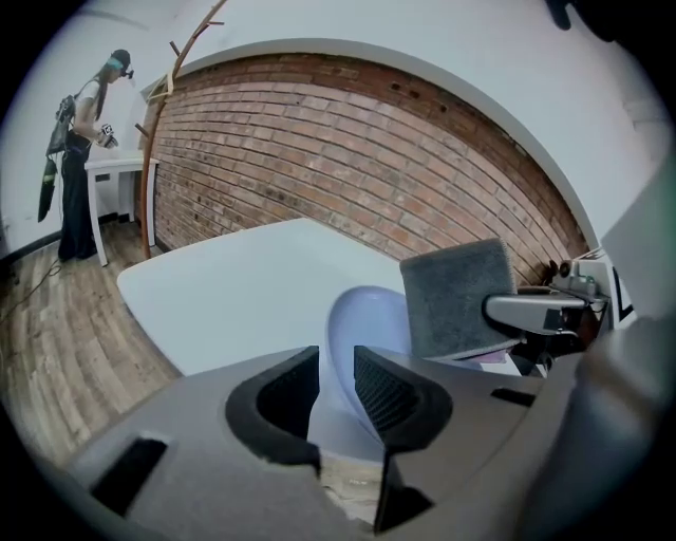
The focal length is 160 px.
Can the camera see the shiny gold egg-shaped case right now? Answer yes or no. No
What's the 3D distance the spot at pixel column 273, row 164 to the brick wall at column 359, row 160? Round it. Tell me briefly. approx 14 inches
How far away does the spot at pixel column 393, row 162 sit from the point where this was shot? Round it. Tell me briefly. Maybe 20 inches.
